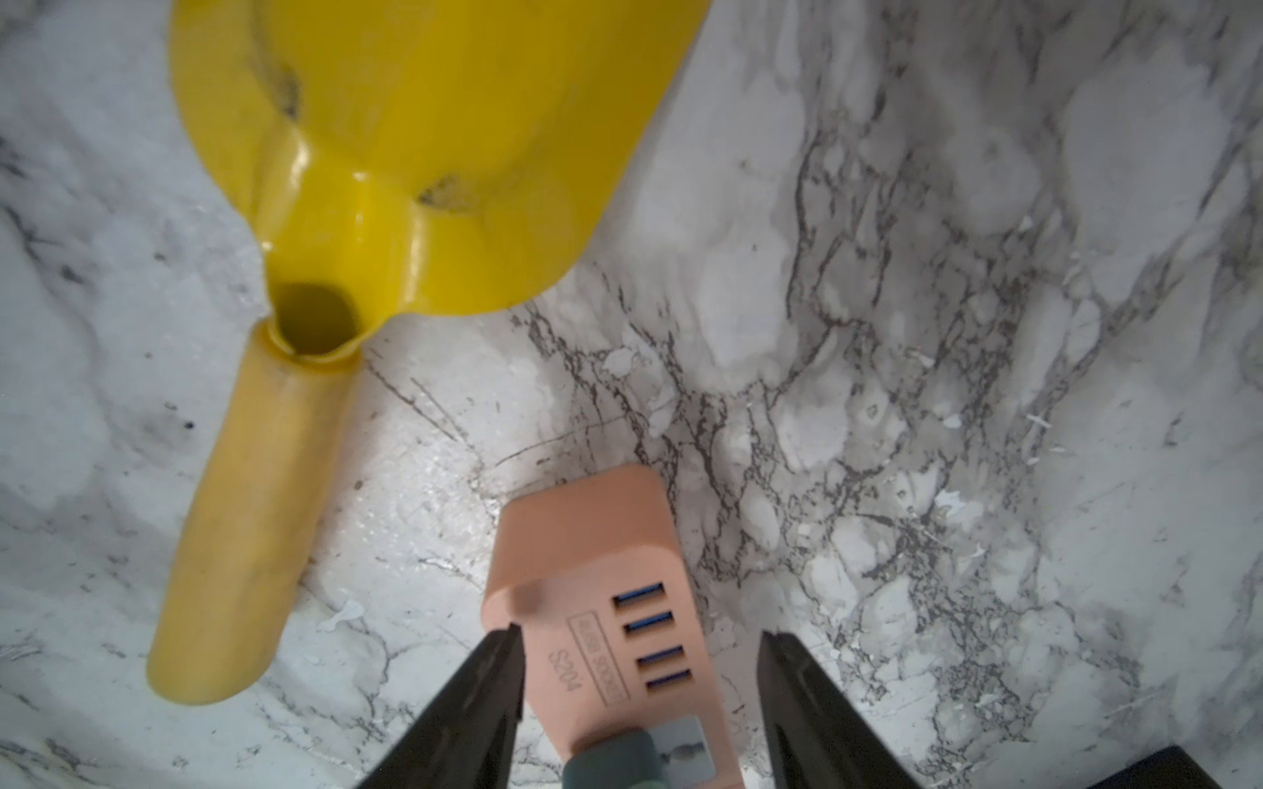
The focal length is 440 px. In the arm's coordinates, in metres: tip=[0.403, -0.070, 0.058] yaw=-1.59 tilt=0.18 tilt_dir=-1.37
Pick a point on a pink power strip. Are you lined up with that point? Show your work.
Pink power strip: at (595, 546)
Where the gripper would land: (628, 607)
Error right in the picture ~ -0.007 m
Error up in the picture ~ 0.015 m
Picture right, in the arm's axes = (cos(yaw), sin(yaw)) = (cos(-1.59), sin(-1.59)) = (-0.019, -1.000)
Picture up, in the arm's axes = (-sin(yaw), cos(yaw)) = (1.000, -0.019)
Move = error right * picture right + error up * picture up = -0.007 * (-0.019, -1.000) + 0.015 * (1.000, -0.019) = (0.015, 0.007) m
Target = tip + move = (0.403, -0.070) + (0.015, 0.007) = (0.418, -0.063) m
Distance to move = sqrt(0.015**2 + 0.007**2) = 0.017 m
Lined up (within 0.02 m)? 0.017 < 0.02, so yes
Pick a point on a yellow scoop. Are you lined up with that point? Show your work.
Yellow scoop: at (410, 137)
Where the gripper would land: (628, 607)
Error right in the picture ~ -0.032 m
Error up in the picture ~ 0.091 m
Picture right, in the arm's axes = (cos(yaw), sin(yaw)) = (cos(-1.59), sin(-1.59)) = (-0.019, -1.000)
Picture up, in the arm's axes = (-sin(yaw), cos(yaw)) = (1.000, -0.019)
Move = error right * picture right + error up * picture up = -0.032 * (-0.019, -1.000) + 0.091 * (1.000, -0.019) = (0.092, 0.030) m
Target = tip + move = (0.403, -0.070) + (0.092, 0.030) = (0.495, -0.040) m
Distance to move = sqrt(0.092**2 + 0.030**2) = 0.097 m
Lined up (within 0.02 m)? 0.097 >= 0.02, so no
